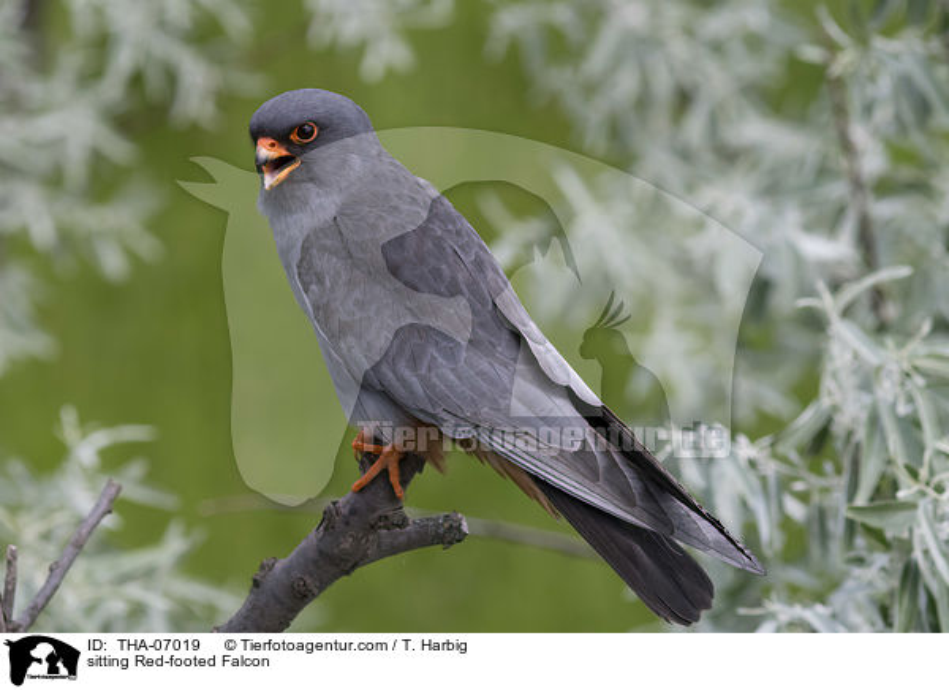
the grey bird at (x=459, y=350) - width (millimetres):
105
the grey bird at (x=459, y=350) long side (millimetres):
280
